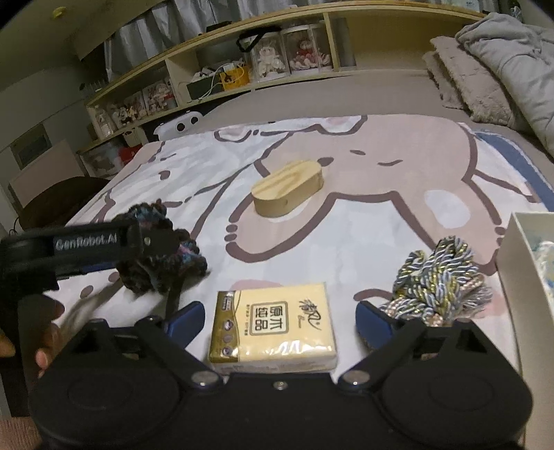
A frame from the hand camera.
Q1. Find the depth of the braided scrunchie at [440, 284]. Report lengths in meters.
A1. 0.132 meters

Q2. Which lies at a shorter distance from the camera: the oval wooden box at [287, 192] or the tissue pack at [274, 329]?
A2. the tissue pack

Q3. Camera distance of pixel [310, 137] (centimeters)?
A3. 39.1 centimeters

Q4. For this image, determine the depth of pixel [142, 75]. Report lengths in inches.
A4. 40.9 inches

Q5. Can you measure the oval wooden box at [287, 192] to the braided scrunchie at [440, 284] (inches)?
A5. 6.7 inches

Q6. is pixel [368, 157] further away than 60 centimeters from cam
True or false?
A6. false

